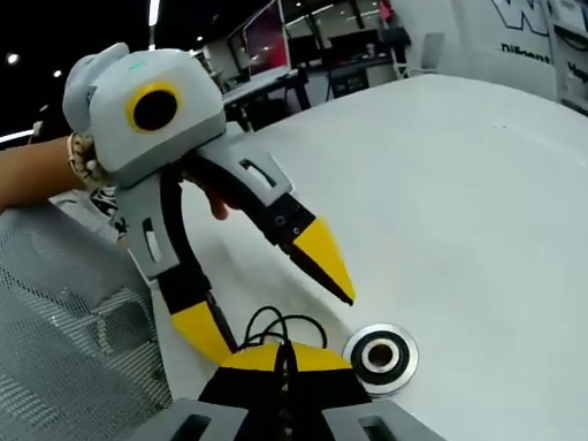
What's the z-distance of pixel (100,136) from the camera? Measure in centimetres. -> 8 cm
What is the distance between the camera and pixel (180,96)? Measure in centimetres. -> 10 cm
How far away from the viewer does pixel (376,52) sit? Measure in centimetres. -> 189 cm
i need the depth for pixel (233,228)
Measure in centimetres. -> 26 cm
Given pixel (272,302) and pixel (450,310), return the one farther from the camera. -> Pixel (272,302)
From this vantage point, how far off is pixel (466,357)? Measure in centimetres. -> 10 cm
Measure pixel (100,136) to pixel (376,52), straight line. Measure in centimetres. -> 260 cm
